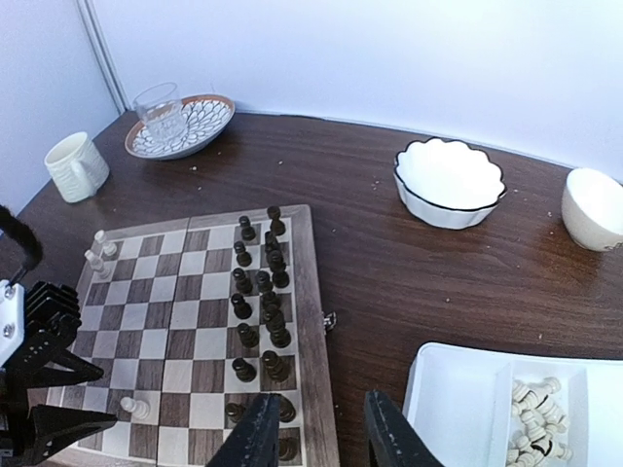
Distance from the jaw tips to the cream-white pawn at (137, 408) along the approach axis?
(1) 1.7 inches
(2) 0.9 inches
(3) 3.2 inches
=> (3)
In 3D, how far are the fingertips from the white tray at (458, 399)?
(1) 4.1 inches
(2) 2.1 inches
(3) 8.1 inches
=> (3)
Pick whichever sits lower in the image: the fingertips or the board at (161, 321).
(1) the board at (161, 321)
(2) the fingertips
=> (2)
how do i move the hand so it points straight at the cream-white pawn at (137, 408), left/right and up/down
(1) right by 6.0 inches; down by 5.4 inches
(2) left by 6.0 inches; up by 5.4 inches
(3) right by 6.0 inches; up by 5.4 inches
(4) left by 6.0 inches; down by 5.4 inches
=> (4)
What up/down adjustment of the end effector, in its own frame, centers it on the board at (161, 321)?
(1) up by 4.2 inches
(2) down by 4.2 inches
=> (2)
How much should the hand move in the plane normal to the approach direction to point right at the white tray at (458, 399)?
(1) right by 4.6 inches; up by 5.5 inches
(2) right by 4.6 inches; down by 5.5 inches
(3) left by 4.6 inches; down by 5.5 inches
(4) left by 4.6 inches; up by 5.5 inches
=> (2)
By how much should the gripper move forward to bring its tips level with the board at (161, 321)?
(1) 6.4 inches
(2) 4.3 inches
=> (1)
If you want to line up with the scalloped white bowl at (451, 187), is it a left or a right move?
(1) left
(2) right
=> (2)
